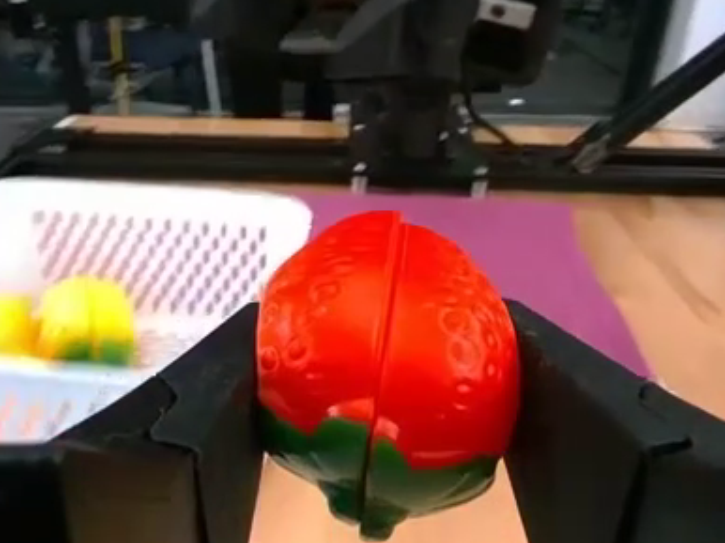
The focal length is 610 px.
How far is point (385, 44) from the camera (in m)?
0.226
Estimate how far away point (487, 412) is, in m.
0.080
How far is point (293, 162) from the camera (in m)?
0.555
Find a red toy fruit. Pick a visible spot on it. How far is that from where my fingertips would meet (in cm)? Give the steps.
Where the fingertips would meet: pixel (383, 330), depth ≈ 11.0 cm
Red toy fruit: pixel (389, 357), depth ≈ 7.8 cm
Forward = object depth - fingertip depth = 7.8 - 11.0 = -3.2 cm
Right of the fingertips ≈ -0.2 cm
Down from the fingertips ≈ -0.2 cm
Total distance = sqrt(forward^2 + right^2 + down^2) = sqrt((-3.2)^2 + (-0.2)^2 + (-0.2)^2) = 3.2 cm
